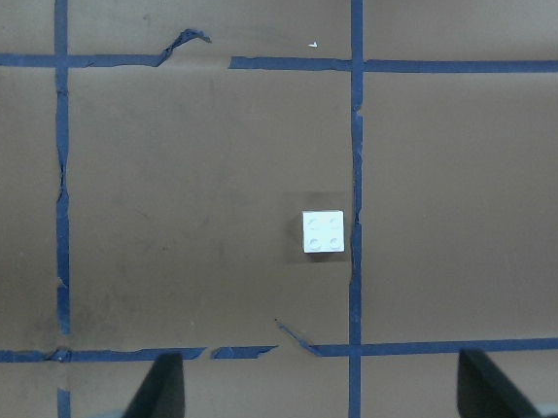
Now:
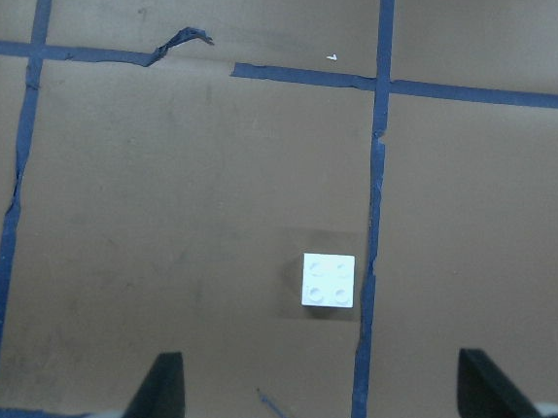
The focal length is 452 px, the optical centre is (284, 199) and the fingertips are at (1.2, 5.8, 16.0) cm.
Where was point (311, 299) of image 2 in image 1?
[311, 247]
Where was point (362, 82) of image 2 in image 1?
[339, 64]
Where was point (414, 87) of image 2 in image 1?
[384, 64]
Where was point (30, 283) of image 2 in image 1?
[86, 255]
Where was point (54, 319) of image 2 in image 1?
[109, 281]
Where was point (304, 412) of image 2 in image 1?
[313, 333]
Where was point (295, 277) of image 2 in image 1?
[297, 231]
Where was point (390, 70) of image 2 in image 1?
[363, 52]
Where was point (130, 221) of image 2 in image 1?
[159, 198]
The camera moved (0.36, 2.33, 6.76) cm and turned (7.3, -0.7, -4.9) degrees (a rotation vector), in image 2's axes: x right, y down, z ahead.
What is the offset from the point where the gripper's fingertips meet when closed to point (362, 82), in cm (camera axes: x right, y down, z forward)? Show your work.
Match in image 1: (339, 64)
Lens distortion: small
Without the rotation = (339, 64) rotated by (-7.3, 0.7, 4.9) degrees = (352, 130)
Disparity in y = 130 - 82 = 48 px
Pixels from centre = 130 - 199 = -69 px
Depth = (focal length * move down - pixels from centre * move ahead) / disparity = (452 * 2.33 - (-69) * 6.76) / 48 = (1053.16 - (-466.44)) / 48 = 1519.6 / 48 = 31.7 cm
Right of the camera = (x - centre x) * depth / focal length = (362 - 284) * 31.7 / 452 = 5.5 cm
Down from the camera = (y - centre y) * depth / focal length = (82 - 199) * 31.7 / 452 = -8.2 cm
From the fingertips = (right, down, depth) - fingertips = (5.5, -8.2, 31.7) - (1.2, 5.8, 16.0) = (4.3, -14.0, 15.7) cm
If I closed now, would that point be between the fingertips? no
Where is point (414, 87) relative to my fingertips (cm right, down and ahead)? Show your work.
Match in image 1: (384, 64)
Lens distortion: small
Without the rotation = (384, 64) rotated by (-7.3, 0.7, 4.9) degrees = (395, 133)
Disparity in y = 133 - 87 = 46 px
Pixels from centre = 133 - 199 = -66 px
Depth = (focal length * move down - pixels from centre * move ahead) / disparity = (452 * 2.33 - (-66) * 6.76) / 46 = (1053.16 - (-446.16)) / 46 = 1499.32 / 46 = 32.6 cm
Right of the camera = (x - centre x) * depth / focal length = (414 - 284) * 32.6 / 452 = 9.4 cm
Down from the camera = (y - centre y) * depth / focal length = (87 - 199) * 32.6 / 452 = -8.1 cm
From the fingertips = (right, down, depth) - fingertips = (9.4, -8.1, 32.6) - (1.2, 5.8, 16.0) = (8.2, -13.9, 16.6) cm
If I closed now, would that point be between the fingertips? no
